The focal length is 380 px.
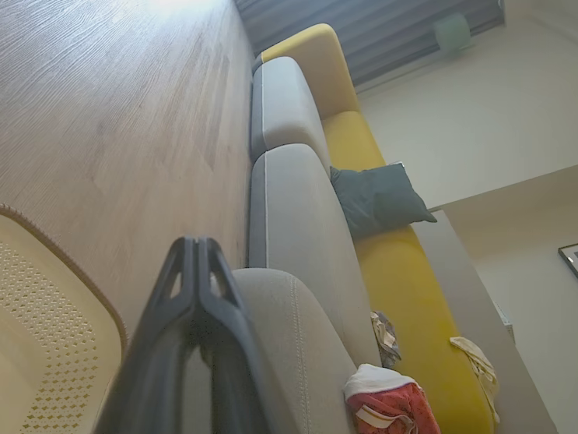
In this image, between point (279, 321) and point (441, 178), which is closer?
point (279, 321)

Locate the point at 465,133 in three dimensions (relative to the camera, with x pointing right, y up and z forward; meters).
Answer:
(1.144, 0.556, 2.778)

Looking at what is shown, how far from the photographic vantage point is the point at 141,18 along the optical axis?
4.033 ft

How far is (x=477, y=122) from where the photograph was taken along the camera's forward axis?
2803 millimetres

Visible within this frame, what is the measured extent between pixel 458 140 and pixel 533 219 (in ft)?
2.202

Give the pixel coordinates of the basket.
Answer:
(53,369)

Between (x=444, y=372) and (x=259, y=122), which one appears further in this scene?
(x=259, y=122)

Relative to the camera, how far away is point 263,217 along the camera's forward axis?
5.073 feet

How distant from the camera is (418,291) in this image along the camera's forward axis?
176.7cm

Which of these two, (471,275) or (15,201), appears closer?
(15,201)

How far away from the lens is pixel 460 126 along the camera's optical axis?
2.837m

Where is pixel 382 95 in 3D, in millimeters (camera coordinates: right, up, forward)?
(787, 1055, 3492)

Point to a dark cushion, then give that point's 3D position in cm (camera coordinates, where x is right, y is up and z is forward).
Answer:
(380, 198), at (44.6, 9.6, 205.0)

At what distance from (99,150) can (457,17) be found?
3479 millimetres

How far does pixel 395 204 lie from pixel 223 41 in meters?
1.392

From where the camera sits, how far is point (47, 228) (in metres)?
0.587

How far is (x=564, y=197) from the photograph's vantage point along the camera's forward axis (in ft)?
7.835

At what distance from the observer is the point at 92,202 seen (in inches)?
28.53

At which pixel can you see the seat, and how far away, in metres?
(302, 354), 0.639 metres

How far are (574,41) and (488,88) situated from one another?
0.641m
